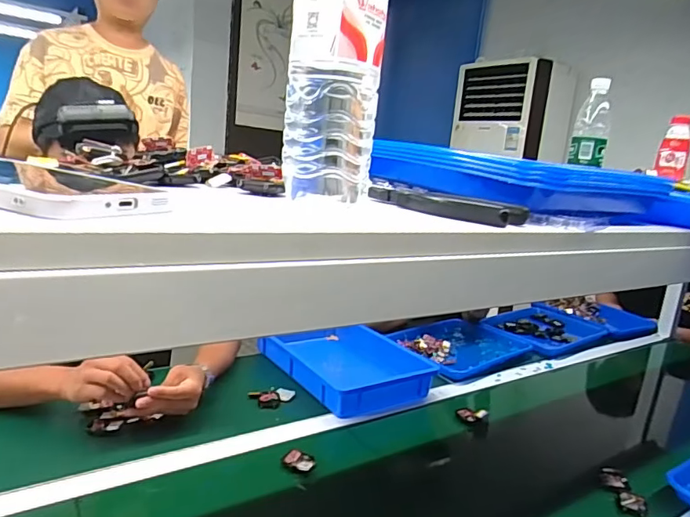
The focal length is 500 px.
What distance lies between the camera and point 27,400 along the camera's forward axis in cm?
77.6

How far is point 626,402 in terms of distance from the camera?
66.89 inches

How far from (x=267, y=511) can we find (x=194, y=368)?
10.62 inches

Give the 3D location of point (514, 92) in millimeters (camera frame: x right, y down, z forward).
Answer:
(762, -748, 2240)

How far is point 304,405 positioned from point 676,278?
1.993 ft

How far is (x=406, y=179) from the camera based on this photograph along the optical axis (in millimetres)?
579

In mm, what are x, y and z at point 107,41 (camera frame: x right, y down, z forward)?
(-627, -573, 1320)

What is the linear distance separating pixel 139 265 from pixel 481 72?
2406 millimetres

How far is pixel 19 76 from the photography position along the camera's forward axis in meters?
1.239

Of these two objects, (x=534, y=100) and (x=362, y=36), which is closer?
(x=362, y=36)

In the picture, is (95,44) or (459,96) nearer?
(95,44)

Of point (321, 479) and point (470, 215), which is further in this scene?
point (321, 479)

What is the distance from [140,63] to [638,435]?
1910mm

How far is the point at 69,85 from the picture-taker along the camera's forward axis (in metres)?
0.860

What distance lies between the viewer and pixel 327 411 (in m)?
0.884

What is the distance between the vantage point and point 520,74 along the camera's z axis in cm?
221.0

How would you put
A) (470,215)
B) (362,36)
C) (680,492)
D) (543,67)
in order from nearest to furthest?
(362,36) → (470,215) → (680,492) → (543,67)

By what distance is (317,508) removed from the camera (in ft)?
2.352

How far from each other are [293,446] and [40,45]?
3.832ft

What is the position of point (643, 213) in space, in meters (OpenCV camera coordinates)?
(0.324, -0.049, 0.542)

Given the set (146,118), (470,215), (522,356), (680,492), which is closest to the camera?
(470,215)

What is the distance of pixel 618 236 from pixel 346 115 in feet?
0.857

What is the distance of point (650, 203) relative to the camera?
0.533 metres
